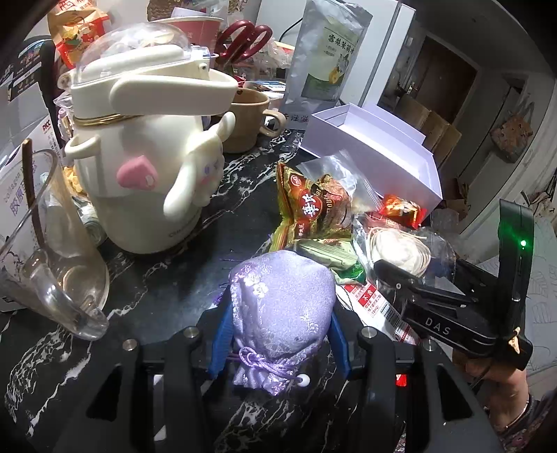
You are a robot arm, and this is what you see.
distance from pixel (328,191) to the purple pouch @ (282,307) is roughly 0.113 m
The camera depth at the dark marble counter @ (167,279) is 0.150 m.
From where the picture was taken, the purple pouch @ (282,307) is about 0.092 m away.
From the viewpoint of this photo, pixel (188,193) is 0.102 m away.
